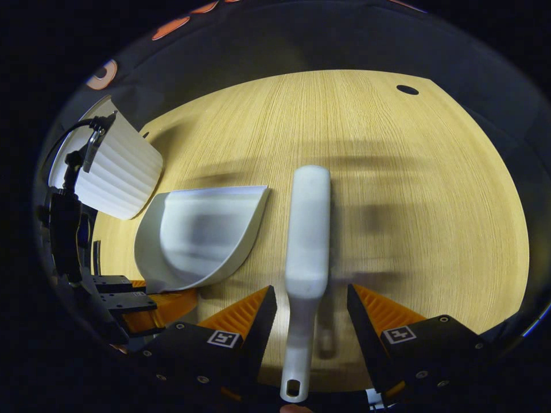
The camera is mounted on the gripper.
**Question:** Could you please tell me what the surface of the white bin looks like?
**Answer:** It has ribs running along its side.

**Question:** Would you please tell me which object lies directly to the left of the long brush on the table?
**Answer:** The pale dustpan lies directly to the left of the brush.

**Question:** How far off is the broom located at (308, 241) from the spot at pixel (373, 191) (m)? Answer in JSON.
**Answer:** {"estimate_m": 0.109}

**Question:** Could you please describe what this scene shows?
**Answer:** A wide-angle view looks down on a light wooden table holding a pale dustpan, a light-coloured brush with a handle, and a white ribbed bin. Black and orange gripper fingers reach in from the bottom, with another gripper at the left by the dustpan and bin. The area around the table is dark.

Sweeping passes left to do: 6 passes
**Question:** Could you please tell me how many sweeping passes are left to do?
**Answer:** 6 passes

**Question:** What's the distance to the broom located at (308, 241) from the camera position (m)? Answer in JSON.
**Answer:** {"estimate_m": 0.146}

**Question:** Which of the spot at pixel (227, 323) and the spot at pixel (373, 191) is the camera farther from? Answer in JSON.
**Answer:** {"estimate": "spot at pixel (373, 191)"}

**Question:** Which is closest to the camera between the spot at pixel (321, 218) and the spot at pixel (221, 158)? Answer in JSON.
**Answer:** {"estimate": "spot at pixel (321, 218)"}

